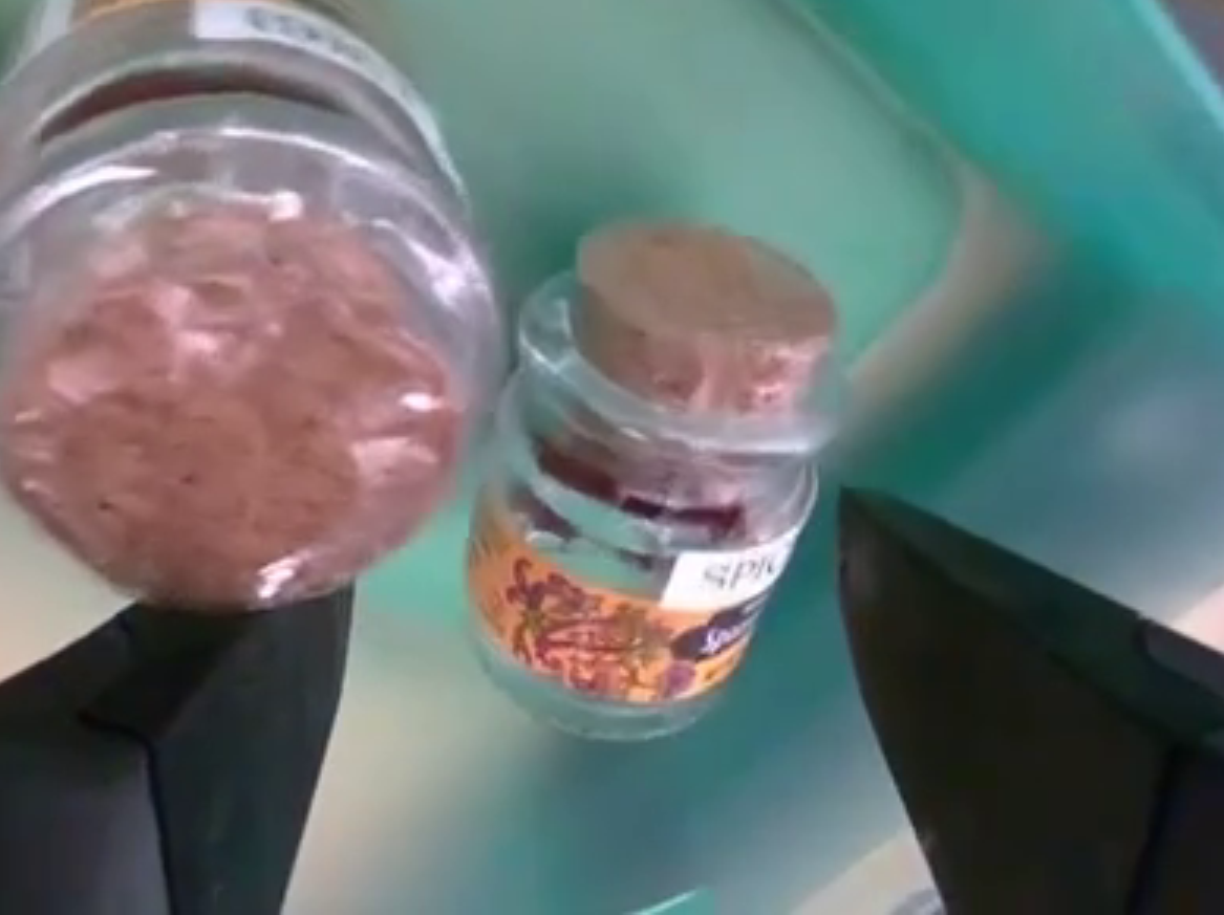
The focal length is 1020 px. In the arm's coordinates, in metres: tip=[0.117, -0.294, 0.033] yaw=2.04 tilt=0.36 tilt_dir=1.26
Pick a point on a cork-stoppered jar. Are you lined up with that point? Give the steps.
Cork-stoppered jar: at (649, 482)
Where the gripper would land: (576, 484)
Offset right in the image ≈ 0.007 m
Offset up in the image ≈ 0.002 m
Image right, in the arm's axes = (cos(yaw), sin(yaw)) = (cos(2.04), sin(2.04)) = (-0.452, 0.892)
Image up, in the arm's axes = (-sin(yaw), cos(yaw)) = (-0.892, -0.452)
Move = offset right * image right + offset up * image up = 0.007 * (-0.452, 0.892) + 0.002 * (-0.892, -0.452) = (-0.005, 0.005) m
Goal = tip + move = (0.117, -0.294) + (-0.005, 0.005) = (0.112, -0.289) m
Distance to move = sqrt((-0.005)^2 + 0.005^2) = 0.007 m
Lined up (within 0.02 m)? 0.007 < 0.02, so yes
